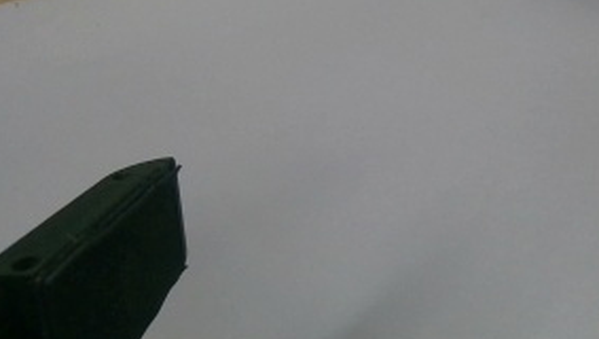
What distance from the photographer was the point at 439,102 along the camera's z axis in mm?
238

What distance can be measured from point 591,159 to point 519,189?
0.044m

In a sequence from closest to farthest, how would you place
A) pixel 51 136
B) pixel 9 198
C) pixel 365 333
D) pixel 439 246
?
pixel 365 333 < pixel 439 246 < pixel 9 198 < pixel 51 136

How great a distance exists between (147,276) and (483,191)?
0.154 metres

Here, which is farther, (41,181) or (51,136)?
(51,136)

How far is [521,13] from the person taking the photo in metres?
0.300

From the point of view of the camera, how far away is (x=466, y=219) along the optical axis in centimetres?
18.4

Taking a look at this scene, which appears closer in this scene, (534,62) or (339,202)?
(339,202)

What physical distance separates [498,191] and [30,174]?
0.674ft

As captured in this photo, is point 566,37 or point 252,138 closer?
point 252,138

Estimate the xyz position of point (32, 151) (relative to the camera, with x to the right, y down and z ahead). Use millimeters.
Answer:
(-122, -9, 227)

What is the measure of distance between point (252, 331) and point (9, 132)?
16.3 centimetres

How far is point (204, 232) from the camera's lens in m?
0.188

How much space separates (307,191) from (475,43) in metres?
0.159

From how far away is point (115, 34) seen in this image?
29.8 centimetres

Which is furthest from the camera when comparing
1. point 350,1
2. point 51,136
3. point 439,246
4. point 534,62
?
point 350,1

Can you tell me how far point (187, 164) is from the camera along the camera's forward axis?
215 millimetres

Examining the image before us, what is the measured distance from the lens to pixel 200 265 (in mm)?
178

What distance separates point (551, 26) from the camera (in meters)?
0.286

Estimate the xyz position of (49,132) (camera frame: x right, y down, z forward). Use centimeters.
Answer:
(-11.9, -1.8, 23.6)

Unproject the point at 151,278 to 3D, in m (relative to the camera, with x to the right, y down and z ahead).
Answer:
(-0.025, 0.018, 0.083)

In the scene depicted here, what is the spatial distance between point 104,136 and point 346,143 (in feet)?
0.380

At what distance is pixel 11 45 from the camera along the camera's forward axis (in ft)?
0.965
